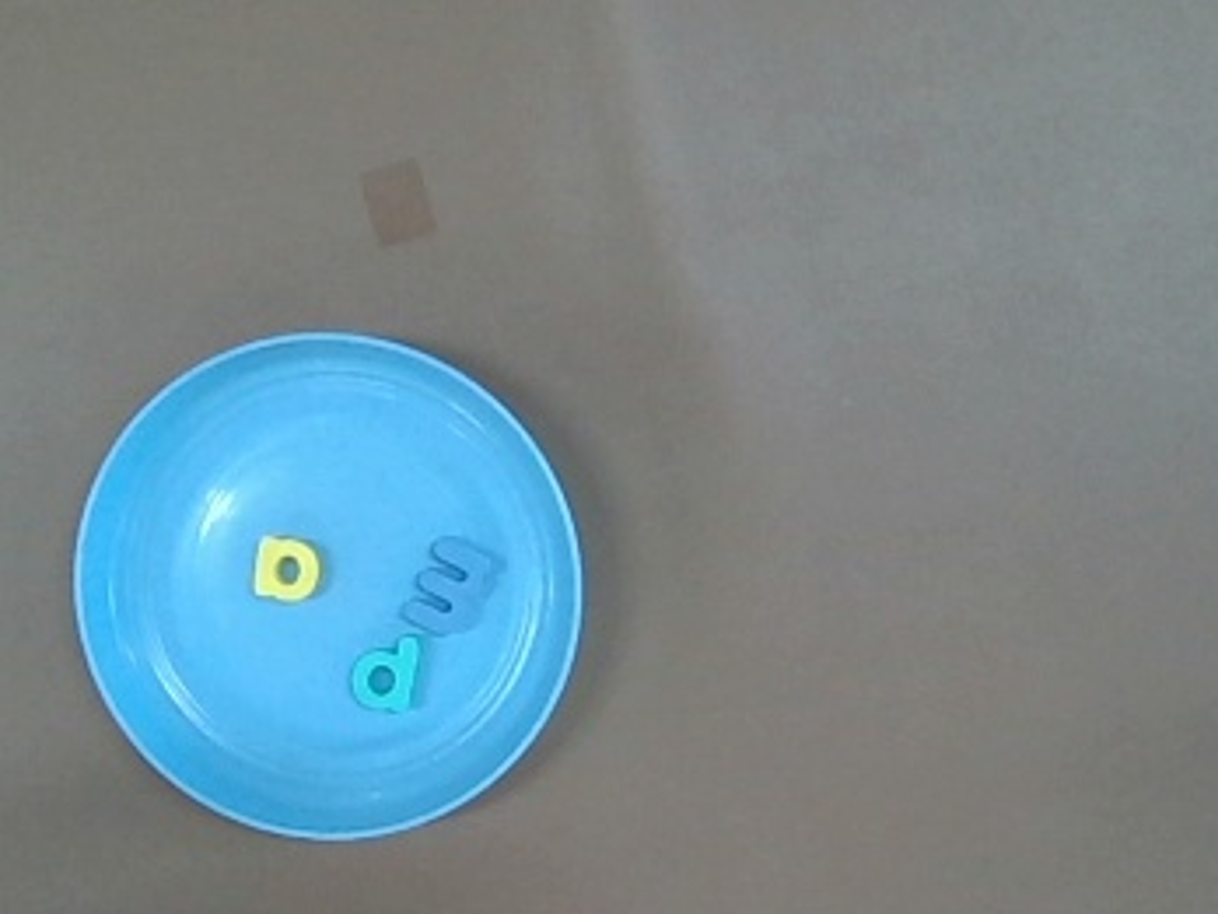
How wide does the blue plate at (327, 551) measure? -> 0.198 meters.
